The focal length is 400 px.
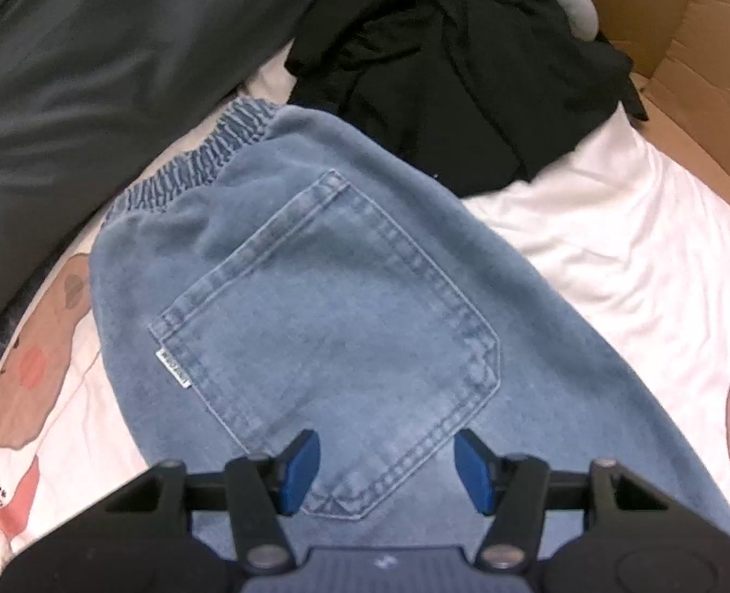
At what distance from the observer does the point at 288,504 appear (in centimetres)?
8.5

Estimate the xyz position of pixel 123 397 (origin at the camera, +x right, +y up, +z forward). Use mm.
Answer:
(-128, -49, 177)

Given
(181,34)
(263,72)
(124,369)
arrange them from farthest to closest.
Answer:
(263,72) > (181,34) > (124,369)

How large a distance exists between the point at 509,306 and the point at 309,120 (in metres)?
0.173

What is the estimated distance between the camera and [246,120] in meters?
0.236

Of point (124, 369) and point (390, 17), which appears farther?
point (390, 17)

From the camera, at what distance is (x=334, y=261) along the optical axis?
21.9 centimetres

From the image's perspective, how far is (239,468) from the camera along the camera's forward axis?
0.088 metres

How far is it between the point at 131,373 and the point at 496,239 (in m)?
0.217

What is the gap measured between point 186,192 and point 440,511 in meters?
0.230

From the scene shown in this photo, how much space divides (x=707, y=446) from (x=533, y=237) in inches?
8.05

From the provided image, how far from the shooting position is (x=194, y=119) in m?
0.302

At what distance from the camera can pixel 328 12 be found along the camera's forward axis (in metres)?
0.256

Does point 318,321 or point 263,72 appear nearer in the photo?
point 318,321

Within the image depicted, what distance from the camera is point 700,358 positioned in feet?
0.727

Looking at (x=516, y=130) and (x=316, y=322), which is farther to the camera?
(x=516, y=130)

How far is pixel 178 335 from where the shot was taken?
0.196m

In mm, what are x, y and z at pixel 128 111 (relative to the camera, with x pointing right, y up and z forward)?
(-185, 150, 251)

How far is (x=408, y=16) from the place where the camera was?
0.257 meters

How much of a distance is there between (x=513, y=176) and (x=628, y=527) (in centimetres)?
26.1

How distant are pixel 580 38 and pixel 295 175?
23.6 cm

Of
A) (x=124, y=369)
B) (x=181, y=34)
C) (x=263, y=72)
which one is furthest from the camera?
(x=263, y=72)

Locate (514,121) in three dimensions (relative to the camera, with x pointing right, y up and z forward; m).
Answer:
(0.106, 0.131, 0.259)
